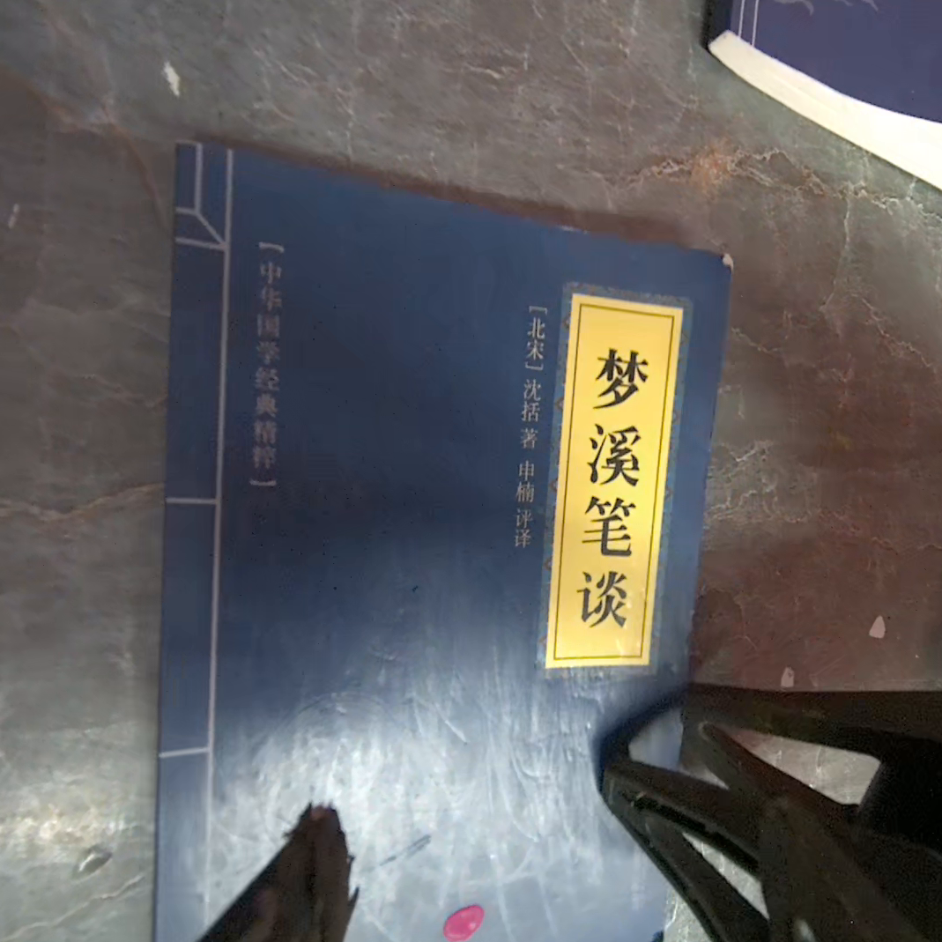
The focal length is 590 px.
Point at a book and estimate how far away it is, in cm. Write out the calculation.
Pixel: (441, 375)
Endpoints: (163, 576), (688, 630)
Size in pixels = sqrt((688 - 163)^2 + (630 - 576)^2) = 528 px
Actual size ≈ 13.7 cm
Depth = focal length * actual size / size in pixels = 590 * 13.7 / 528 = 15.3 cm
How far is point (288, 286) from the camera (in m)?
0.133
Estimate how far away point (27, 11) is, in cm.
11.4
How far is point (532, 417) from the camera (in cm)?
15.7
